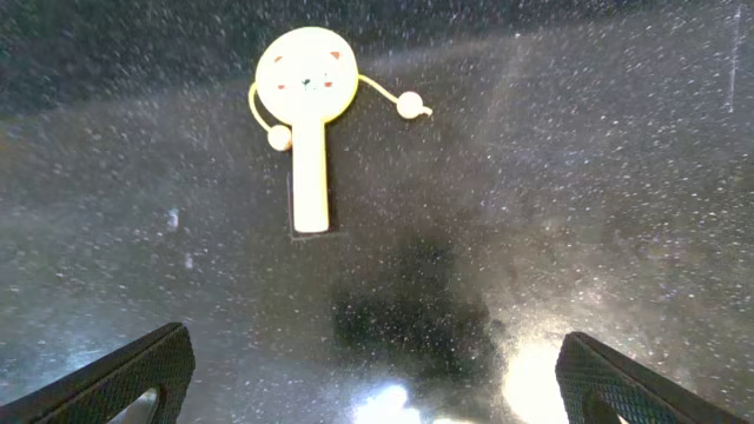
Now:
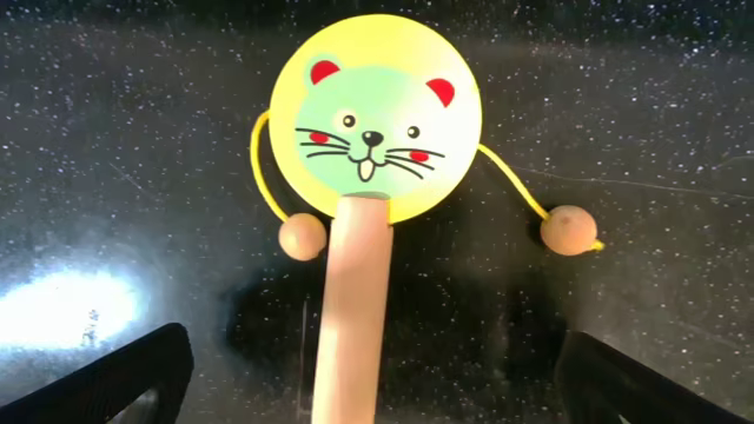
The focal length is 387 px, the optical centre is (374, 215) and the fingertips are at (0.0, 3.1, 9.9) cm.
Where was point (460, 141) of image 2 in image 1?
[347, 74]
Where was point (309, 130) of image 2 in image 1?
[277, 85]
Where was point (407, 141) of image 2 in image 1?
[322, 79]
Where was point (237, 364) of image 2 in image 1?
[255, 221]
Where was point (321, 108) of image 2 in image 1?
[280, 74]
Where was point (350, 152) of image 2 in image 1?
[297, 90]
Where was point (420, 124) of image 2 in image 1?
[326, 71]
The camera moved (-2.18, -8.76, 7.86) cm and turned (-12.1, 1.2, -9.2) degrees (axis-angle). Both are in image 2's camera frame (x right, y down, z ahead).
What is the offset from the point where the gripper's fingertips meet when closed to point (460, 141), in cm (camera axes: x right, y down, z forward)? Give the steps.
Same point in image 1: (347, 74)
Lens distortion: small
Corrected for the turn = (347, 74) rotated by (12.1, -1.2, 9.2) degrees = (368, -31)
Parallax in y = -31 - 141 = -172 px
Pixels from centre = -31 - 215 = -246 px
Depth = (focal length * move down - pixels from centre * move ahead) / parallax = (387 * (-8.76) - (-246) * 7.86) / (-172) = (-3390.12 - (-1933.56)) / (-172) = -1456.56 / (-172) = 8.5 cm
Right of the camera = (x - centre x) * depth / focal length = (460 - 374) * 8.5 / 387 = 1.9 cm
Down from the camera = (y - centre y) * depth / focal length = (141 - 215) * 8.5 / 387 = -1.6 cm
Offset = (right, down, depth) - fingertips = (1.9, -1.6, 8.5) - (0.0, 3.1, 9.9) = (1.9, -4.7, -1.4) cm
Between the fingers? no
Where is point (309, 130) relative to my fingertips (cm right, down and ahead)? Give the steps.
Same point in image 1: (277, 85)
Lens distortion: small
Corrected for the turn = (277, 85) rotated by (12.1, -1.2, 9.2) degrees = (289, -32)
Parallax in y = -32 - 130 = -162 px
Pixels from centre = -32 - 215 = -247 px
Depth = (focal length * move down - pixels from centre * move ahead) / parallax = (387 * (-8.76) - (-247) * 7.86) / (-162) = (-3390.12 - (-1941.42)) / (-162) = -1448.7 / (-162) = 8.9 cm
Right of the camera = (x - centre x) * depth / focal length = (309 - 374) * 8.9 / 387 = -1.5 cm
Down from the camera = (y - centre y) * depth / focal length = (130 - 215) * 8.9 / 387 = -2.0 cm
Offset = (right, down, depth) - fingertips = (-1.5, -2.0, 8.9) - (0.0, 3.1, 9.9) = (-1.5, -5.1, -1.0) cm
Between the fingers? no
